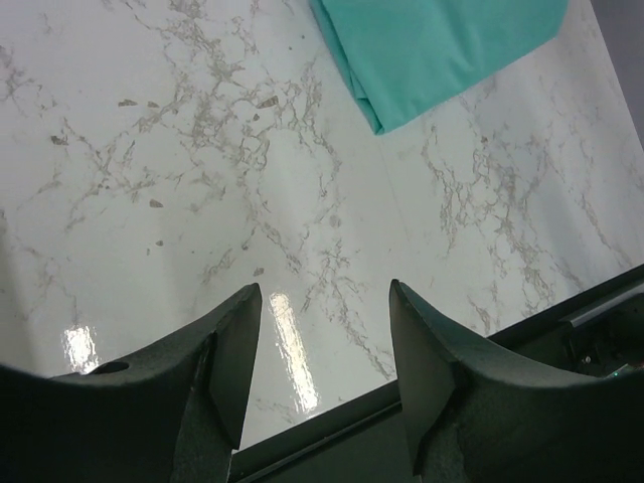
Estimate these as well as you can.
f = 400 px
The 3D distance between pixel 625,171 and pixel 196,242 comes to 65.9 cm.
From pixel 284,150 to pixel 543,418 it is 36.4 cm.
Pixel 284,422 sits 34.2 cm from the camera.
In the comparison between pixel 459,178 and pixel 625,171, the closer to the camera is pixel 459,178.
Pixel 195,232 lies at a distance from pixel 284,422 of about 18.1 cm.
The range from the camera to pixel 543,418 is 4.8 cm.
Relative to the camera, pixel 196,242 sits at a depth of 33.9 cm.
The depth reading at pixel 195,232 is 34.0 cm.
